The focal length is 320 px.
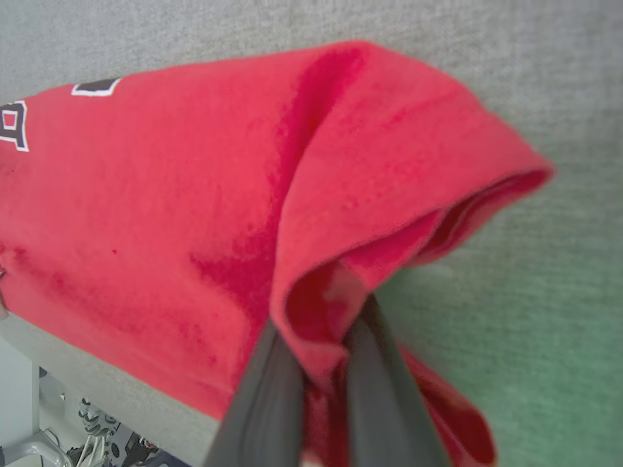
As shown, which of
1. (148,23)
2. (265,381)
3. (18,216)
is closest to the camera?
(265,381)

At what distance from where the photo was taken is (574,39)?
0.063 metres

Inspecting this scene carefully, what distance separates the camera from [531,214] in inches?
2.78

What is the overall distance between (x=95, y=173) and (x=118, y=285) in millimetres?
50

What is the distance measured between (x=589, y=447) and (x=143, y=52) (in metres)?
0.193

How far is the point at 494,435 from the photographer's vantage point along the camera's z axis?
8.1cm

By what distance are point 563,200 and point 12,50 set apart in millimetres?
302

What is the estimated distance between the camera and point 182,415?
15.3 centimetres

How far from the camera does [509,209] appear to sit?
0.238ft

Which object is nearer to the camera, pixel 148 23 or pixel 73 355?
pixel 148 23

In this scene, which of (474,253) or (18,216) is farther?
(18,216)

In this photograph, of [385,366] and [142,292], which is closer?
[385,366]

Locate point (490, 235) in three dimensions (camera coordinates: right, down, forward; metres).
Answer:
(0.043, 0.000, 0.075)

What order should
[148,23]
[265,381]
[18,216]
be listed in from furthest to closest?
[18,216]
[148,23]
[265,381]

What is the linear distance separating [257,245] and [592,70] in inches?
3.72

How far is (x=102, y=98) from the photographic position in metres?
0.128

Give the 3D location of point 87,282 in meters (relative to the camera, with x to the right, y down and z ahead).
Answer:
(-0.111, 0.024, 0.157)

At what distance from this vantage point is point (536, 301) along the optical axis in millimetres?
72

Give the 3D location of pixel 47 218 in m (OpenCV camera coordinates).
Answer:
(-0.134, -0.008, 0.160)

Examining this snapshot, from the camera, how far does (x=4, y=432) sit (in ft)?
2.887

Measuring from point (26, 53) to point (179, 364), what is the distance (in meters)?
0.207

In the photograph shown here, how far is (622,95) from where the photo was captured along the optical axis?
0.061 meters
